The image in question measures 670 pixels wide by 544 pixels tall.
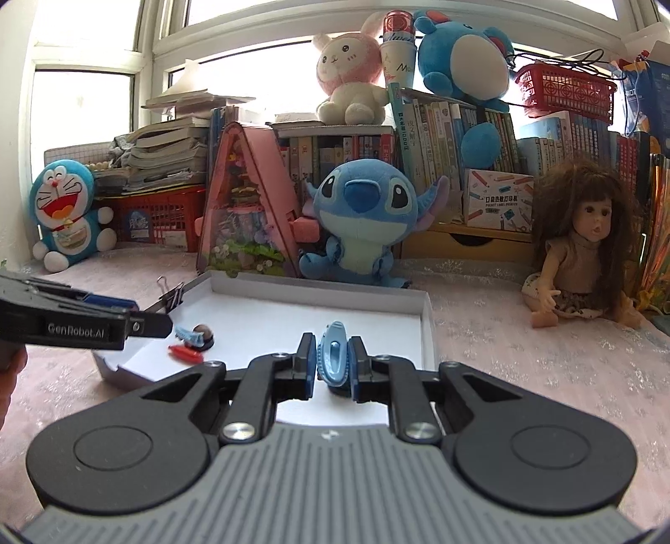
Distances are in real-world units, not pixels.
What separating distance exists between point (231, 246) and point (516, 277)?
46.7 cm

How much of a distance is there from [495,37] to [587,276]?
0.52m

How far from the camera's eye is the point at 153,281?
45.8 centimetres

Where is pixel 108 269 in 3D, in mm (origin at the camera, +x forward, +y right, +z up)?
(509, -445, -6)

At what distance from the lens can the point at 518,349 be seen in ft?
0.97

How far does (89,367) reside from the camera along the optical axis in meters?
0.24

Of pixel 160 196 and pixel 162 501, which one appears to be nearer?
pixel 162 501

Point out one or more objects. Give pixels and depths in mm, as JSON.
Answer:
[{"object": "blue clip", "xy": [333, 355], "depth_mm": 127}]

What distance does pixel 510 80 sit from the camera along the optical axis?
1.659 feet

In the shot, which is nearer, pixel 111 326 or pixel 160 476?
pixel 160 476

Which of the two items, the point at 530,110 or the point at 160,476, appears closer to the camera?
the point at 160,476

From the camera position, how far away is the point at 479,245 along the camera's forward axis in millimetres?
479

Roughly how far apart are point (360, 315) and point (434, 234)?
0.21 meters

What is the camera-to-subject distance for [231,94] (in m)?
0.57

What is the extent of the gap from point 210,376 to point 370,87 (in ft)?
1.97

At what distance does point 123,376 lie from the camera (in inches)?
8.35

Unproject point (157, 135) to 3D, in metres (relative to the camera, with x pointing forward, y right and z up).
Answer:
(0.530, -0.357, 0.270)

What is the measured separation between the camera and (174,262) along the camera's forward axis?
544 millimetres
